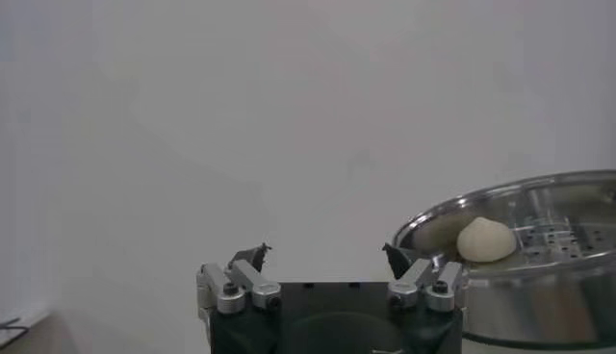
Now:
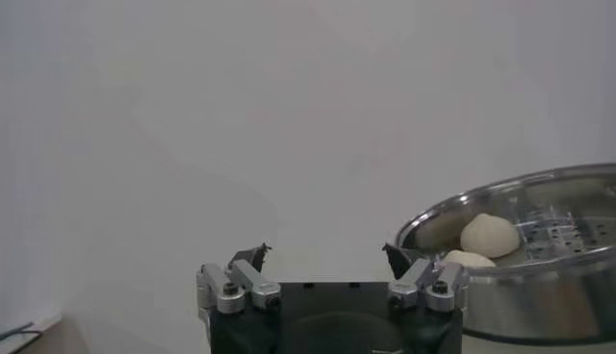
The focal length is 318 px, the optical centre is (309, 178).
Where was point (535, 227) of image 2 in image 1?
[531, 232]
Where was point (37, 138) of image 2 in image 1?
[29, 129]
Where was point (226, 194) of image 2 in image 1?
[222, 192]
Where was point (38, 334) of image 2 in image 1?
[23, 330]
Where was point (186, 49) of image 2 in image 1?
[185, 44]
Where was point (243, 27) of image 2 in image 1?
[244, 23]
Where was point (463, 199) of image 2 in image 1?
[461, 202]
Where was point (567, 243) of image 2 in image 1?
[563, 249]
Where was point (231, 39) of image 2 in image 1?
[231, 36]
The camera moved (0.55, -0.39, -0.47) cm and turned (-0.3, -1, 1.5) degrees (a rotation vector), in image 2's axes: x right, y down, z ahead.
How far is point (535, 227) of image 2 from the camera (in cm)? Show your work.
In image 1: (531, 232)
Lens distortion: small
Without the rotation = (531, 232) rotated by (0.3, 1, -1.5) degrees = (541, 225)
Shift in x = 541 - 535 = 6 px, too small to triangulate
Depth by eye: about 45.0 cm
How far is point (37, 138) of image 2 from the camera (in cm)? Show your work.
In image 1: (29, 129)
Lens distortion: small
Without the rotation = (29, 129) rotated by (0.3, 1, -1.5) degrees = (37, 135)
Shift in y = 135 - 138 = -3 px, too small to triangulate
Depth by eye: about 61.7 cm
